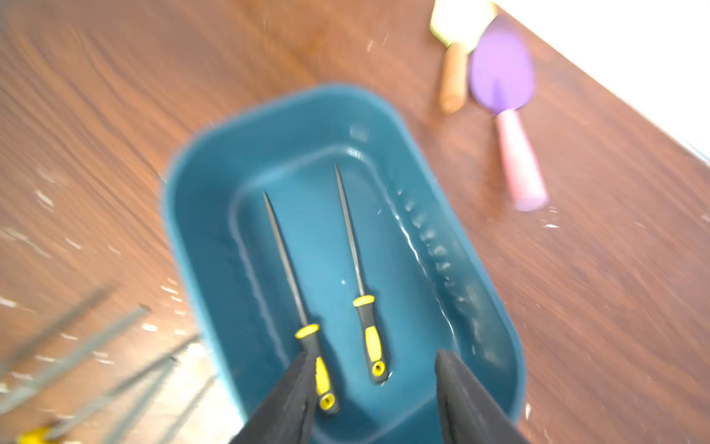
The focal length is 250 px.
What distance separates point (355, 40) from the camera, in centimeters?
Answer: 30.4 cm.
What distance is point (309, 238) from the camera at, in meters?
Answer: 0.232 m.
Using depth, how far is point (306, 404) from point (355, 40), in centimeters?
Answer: 34.0 cm.
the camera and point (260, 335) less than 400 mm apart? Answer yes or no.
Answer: Yes.
